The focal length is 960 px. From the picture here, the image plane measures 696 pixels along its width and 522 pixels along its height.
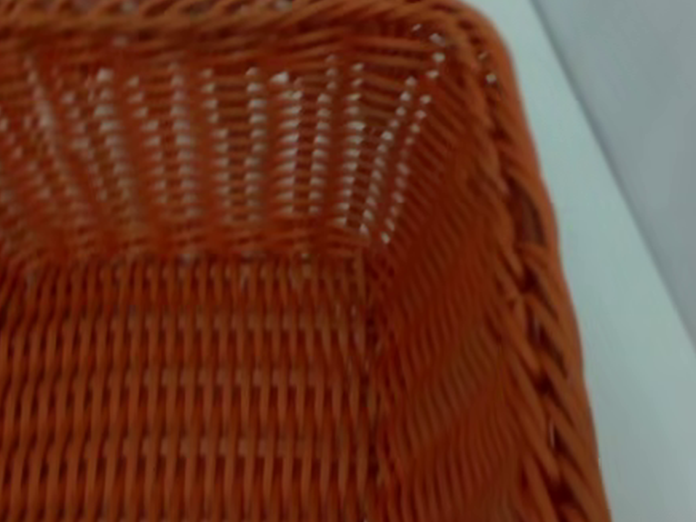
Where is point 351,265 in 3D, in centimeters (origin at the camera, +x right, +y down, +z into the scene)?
(0.1, 0.2, 35.1)

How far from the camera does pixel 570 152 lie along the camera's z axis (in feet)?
1.36

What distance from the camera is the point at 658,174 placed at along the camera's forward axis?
37.8 cm

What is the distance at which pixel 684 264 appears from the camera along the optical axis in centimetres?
36.1

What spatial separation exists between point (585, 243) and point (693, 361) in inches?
2.41

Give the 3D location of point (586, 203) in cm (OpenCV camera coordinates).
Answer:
(9.6, -2.3, 39.8)

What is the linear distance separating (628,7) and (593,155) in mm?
61

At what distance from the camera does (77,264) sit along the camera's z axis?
34.8 cm

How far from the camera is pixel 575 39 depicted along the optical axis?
1.459 ft

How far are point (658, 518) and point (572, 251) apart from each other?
0.361 feet

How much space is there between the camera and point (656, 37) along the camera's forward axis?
379 mm

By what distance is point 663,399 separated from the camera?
1.114 ft

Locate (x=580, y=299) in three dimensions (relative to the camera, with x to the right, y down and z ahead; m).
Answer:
(0.086, 0.014, 0.364)

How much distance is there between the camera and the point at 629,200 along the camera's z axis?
0.40m

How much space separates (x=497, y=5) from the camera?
476mm
